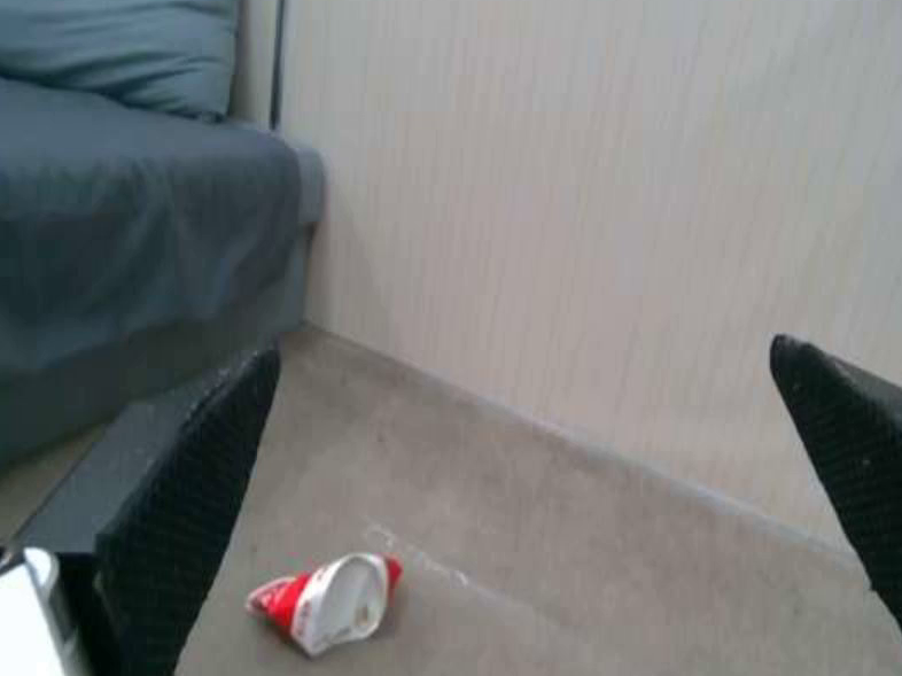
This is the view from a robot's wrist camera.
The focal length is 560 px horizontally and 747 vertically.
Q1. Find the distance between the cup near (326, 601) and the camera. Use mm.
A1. Close to 557 millimeters.

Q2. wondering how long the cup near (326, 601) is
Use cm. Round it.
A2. Probably 13 centimeters.

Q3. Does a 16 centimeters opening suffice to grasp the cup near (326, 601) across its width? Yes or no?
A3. yes

